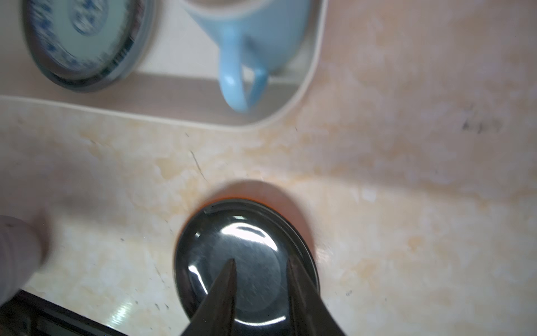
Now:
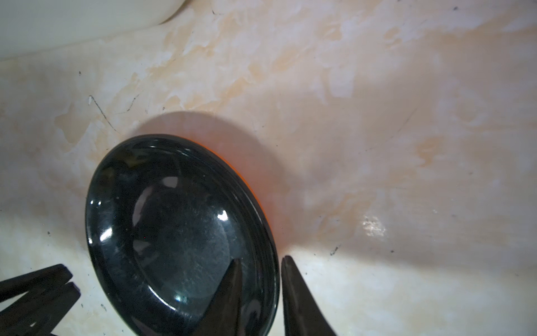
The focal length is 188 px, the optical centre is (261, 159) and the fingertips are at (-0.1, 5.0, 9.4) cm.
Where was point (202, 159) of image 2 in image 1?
[273, 219]
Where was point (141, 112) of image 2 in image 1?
[229, 173]
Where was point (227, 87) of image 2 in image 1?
[296, 174]
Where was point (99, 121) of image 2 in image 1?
[193, 170]
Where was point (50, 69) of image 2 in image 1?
[162, 126]
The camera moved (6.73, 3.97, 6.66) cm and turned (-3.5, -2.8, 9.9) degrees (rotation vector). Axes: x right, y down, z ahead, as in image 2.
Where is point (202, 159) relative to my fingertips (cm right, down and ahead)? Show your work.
Same point in image 1: (273, 219)
Lens distortion: small
Corrected for the turn = (273, 219) rotated by (3.5, 2.8, -9.9) degrees = (291, 203)
Disparity in x = 291 − 202 = 89 px
Pixels from centre = 291 − 261 = 30 px
Depth = (focal length × move right − pixels from centre × move ahead) / disparity = (188 × 6.73 − 30 × 6.66) / 89 = (1265.24 − 199.8) / 89 = 1065.44 / 89 = 12.0 cm
Right of the camera = (x − centre x) × depth / focal length = (202 − 261) × 12.0 / 188 = -3.8 cm
Down from the camera = (y − centre y) × depth / focal length = (159 − 159) × 12.0 / 188 = 0.0 cm
Offset = (right, down, depth) − fingertips = (-3.8, 0.0, 12.0) − (-0.1, 5.0, 9.4) = (-3.7, -5.0, 2.6) cm
Between the fingers? no
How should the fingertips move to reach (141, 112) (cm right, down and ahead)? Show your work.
Same point in image 1: (229, 173)
Lens distortion: small
Corrected for the turn = (229, 173) rotated by (3.5, 2.8, -9.9) degrees = (240, 166)
Disparity in x = 240 − 141 = 99 px
Pixels from centre = 240 − 261 = -21 px
Depth = (focal length × move right − pixels from centre × move ahead) / disparity = (188 × 6.73 − (-21) × 6.66) / 99 = (1265.24 − (-139.86)) / 99 = 1405.1 / 99 = 14.2 cm
Right of the camera ≈ -9.1 cm
Down from the camera ≈ -3.3 cm
Offset = (right, down, depth) − fingertips = (-9.1, -3.3, 14.2) − (-0.1, 5.0, 9.4) = (-9.0, -8.3, 4.8) cm
Between the fingers? no
